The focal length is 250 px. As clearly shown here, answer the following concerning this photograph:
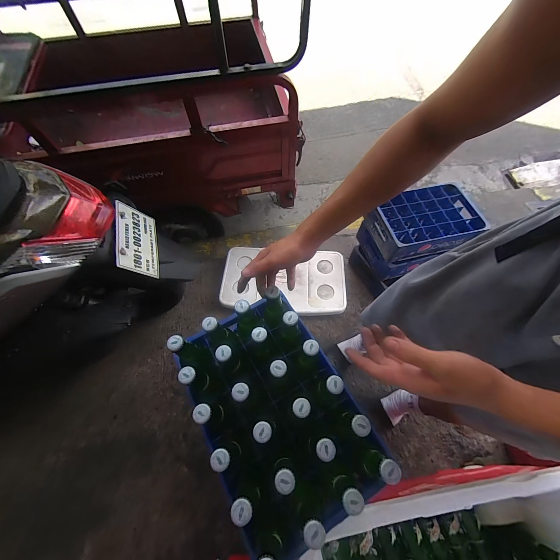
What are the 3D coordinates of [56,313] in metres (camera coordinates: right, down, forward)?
(-0.631, 0.095, 0.712)

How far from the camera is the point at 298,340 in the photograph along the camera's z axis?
1.735 feet

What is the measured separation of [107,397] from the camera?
3.290ft

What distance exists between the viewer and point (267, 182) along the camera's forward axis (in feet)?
3.848

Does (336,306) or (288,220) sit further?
(288,220)

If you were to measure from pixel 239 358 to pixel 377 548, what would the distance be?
695 millimetres

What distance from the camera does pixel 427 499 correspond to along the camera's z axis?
1.861ft

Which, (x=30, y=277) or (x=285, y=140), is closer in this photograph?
(x=30, y=277)

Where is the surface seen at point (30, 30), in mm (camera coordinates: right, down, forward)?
(-1161, -1164, 1172)

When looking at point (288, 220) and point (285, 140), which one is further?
point (288, 220)

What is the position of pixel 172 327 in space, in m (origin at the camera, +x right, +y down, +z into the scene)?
(-0.485, 0.214, 1.132)

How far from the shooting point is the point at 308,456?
436mm

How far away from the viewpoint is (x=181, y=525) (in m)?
0.831

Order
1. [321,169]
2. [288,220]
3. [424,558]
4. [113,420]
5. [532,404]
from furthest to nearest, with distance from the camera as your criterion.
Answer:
[321,169] > [288,220] > [113,420] > [424,558] > [532,404]

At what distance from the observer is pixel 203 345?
0.539 m

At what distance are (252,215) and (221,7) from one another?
3.451 feet

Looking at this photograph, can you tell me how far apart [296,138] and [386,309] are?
78.3 centimetres

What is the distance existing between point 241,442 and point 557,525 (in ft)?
2.838

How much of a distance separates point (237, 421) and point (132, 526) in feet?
2.441

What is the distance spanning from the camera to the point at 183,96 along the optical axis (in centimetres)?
82.1

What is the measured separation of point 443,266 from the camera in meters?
0.528

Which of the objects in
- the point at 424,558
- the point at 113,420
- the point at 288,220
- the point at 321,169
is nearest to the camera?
the point at 424,558

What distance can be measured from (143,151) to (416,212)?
1.096 m
